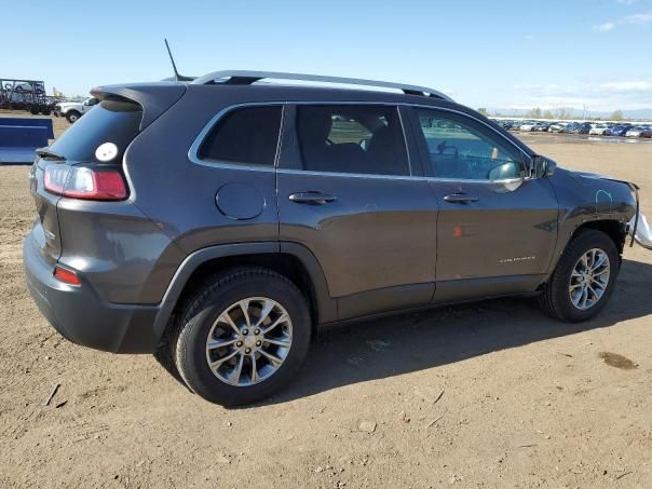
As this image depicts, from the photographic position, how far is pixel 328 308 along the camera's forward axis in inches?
136

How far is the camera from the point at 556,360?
400 cm

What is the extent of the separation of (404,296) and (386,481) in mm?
1364

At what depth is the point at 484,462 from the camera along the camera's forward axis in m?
2.83

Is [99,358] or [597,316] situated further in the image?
[597,316]

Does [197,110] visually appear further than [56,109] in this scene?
No

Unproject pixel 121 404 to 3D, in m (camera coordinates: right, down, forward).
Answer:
(-1.21, 0.94, 3.22)

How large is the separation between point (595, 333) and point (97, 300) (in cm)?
384

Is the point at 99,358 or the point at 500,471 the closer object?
the point at 500,471

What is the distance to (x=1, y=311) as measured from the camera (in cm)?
431

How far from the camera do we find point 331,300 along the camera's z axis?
3.44 meters

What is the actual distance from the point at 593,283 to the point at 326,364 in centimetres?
253

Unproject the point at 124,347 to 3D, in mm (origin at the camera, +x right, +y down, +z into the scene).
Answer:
(-1104, 562, 2987)

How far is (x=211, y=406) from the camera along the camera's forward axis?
10.6 feet

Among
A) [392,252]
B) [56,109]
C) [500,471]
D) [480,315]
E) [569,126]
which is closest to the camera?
[500,471]

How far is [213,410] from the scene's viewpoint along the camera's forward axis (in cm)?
320

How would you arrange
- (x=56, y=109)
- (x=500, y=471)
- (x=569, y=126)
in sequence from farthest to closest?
(x=569, y=126) → (x=56, y=109) → (x=500, y=471)

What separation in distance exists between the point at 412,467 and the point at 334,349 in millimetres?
1379

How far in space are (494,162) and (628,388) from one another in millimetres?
1804

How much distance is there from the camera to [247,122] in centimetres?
318

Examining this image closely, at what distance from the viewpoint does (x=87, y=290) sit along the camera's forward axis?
2.82 m

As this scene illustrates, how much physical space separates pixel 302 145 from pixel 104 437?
6.51 feet

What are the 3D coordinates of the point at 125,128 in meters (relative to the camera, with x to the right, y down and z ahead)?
(-1.09, -0.63, 2.94)
